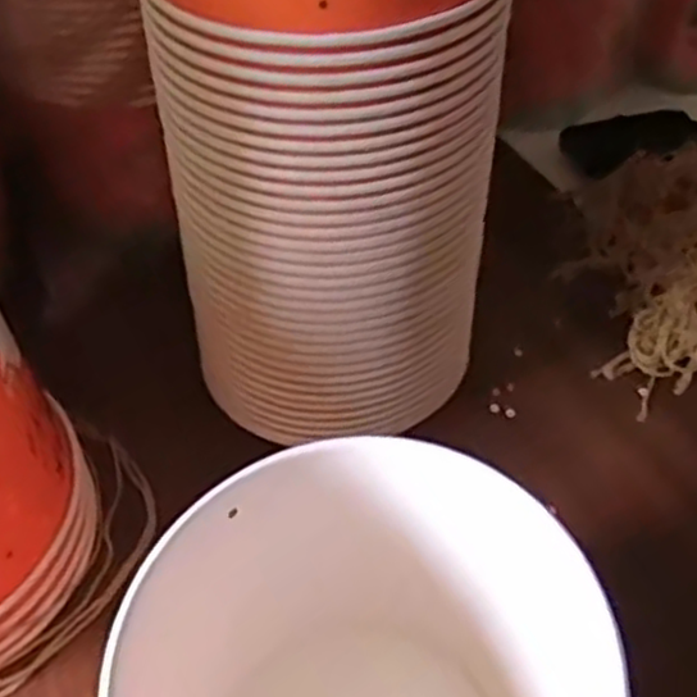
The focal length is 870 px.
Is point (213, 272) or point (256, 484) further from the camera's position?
point (213, 272)

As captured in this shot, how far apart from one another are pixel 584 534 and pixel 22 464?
0.970 feet

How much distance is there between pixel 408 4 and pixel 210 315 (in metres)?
0.227

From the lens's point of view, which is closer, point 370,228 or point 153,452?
point 370,228

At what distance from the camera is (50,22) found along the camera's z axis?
1.522 ft

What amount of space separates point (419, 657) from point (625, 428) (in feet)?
0.698

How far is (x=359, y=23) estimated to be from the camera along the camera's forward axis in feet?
1.023

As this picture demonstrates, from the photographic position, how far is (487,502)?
0.338 metres

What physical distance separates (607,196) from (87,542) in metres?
0.434

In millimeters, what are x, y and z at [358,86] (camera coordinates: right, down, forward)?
(4, -109, 351)

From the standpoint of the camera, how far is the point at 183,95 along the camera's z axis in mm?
386

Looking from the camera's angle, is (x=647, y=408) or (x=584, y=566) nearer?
(x=584, y=566)

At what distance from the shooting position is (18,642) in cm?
41.9

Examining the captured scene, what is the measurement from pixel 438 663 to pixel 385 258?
0.601 ft

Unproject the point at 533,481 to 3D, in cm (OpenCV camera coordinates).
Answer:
(10.6, 7.4, 51.1)

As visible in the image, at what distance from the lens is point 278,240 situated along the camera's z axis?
0.445 meters

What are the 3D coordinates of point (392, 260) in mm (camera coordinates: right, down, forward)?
(22, -45, 431)

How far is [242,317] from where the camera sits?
0.479m

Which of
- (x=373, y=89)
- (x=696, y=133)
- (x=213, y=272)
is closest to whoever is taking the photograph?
(x=373, y=89)

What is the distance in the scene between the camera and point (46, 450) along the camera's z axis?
41.7 centimetres

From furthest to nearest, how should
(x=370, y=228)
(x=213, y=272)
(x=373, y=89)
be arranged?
(x=213, y=272) → (x=370, y=228) → (x=373, y=89)

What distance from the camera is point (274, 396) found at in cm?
49.8

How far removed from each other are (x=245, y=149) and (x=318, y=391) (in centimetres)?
15.0
